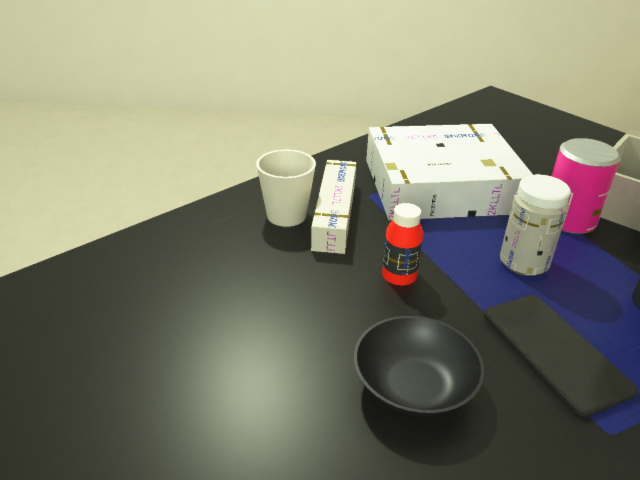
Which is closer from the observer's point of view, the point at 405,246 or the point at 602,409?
the point at 602,409

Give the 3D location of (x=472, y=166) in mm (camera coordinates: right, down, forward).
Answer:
(213, -102, 833)

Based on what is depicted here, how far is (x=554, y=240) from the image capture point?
2.296ft

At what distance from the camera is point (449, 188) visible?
804 millimetres

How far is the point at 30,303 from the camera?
673mm

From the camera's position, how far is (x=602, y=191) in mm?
767

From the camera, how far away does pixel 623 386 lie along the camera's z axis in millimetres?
582

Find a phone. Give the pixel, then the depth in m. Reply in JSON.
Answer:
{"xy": [561, 356], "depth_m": 0.613}

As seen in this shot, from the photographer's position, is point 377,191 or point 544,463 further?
point 377,191

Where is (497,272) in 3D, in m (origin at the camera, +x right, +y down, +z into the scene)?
(0.219, 0.040, 0.736)

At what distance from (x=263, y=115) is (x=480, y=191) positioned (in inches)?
96.75

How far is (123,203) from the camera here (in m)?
2.418

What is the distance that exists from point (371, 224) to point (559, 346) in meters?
0.295

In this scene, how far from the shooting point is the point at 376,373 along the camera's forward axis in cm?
59.0

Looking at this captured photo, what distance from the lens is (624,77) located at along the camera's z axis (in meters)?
2.936

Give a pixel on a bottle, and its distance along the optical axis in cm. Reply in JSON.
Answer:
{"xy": [403, 245], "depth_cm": 67.9}

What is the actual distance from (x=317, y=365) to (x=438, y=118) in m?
0.649

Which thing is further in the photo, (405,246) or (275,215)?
(275,215)

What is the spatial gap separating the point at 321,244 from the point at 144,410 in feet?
0.986
